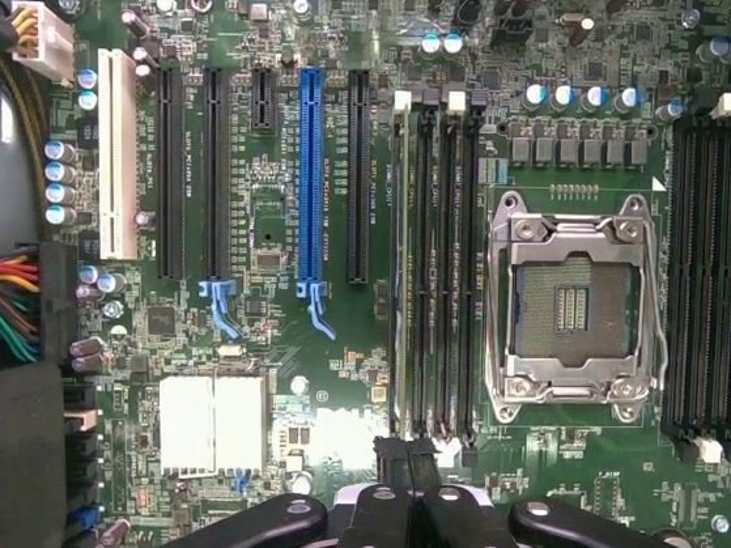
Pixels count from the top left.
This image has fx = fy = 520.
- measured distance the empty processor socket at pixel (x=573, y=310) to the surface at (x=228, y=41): 7.6 inches
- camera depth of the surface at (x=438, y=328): 9.0 inches
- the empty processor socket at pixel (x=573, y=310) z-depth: 8.9 inches
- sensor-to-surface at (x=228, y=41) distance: 9.1 inches
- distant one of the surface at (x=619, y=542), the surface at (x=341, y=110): the surface at (x=341, y=110)
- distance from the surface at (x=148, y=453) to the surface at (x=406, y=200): 6.4 inches
